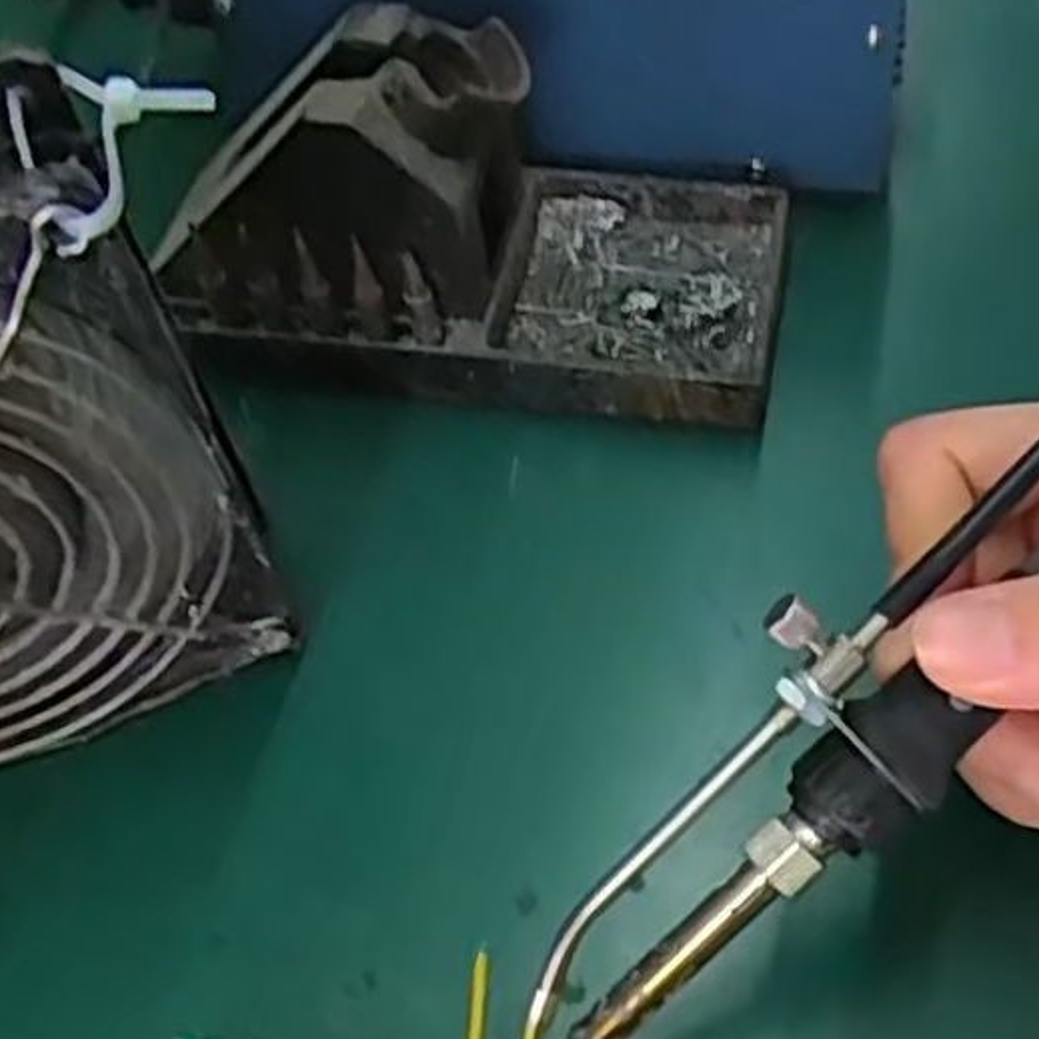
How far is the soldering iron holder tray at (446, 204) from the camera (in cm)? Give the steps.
Opposite edges: (176, 212), (781, 312)
True size ≈ 14.9 cm
Apparent size = √((781 - 176)² + (312 - 212)²) = 613 px
Focal length ≈ 1280 px
Depth = focal length · true size / apparent size = 1280 · 14.9 / 613 = 31.1 cm
